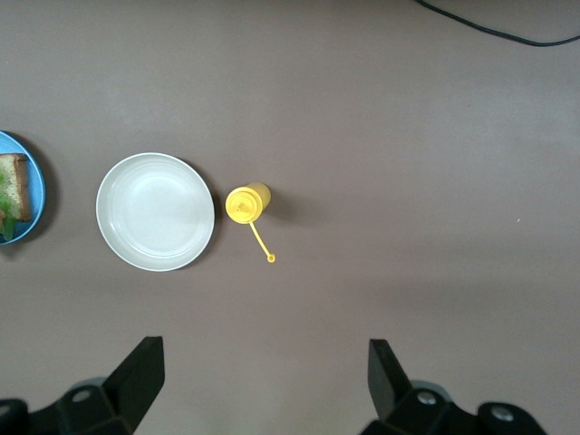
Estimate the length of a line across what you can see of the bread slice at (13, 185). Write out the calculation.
Physical size ≈ 11.0 cm
Edges: (11, 153), (16, 219)
Apparent size = sqrt((16 - 11)^2 + (219 - 153)^2) = 66 px
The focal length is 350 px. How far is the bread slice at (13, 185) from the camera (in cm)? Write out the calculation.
Depth = focal length * physical size / apparent size = 350 * 11.0 / 66 = 58.3 cm
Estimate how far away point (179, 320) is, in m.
0.635
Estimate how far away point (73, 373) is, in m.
0.661
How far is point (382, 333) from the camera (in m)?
0.625
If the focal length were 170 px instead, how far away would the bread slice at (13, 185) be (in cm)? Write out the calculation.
Depth = focal length * physical size / apparent size = 170 * 11.0 / 66 = 28.3 cm
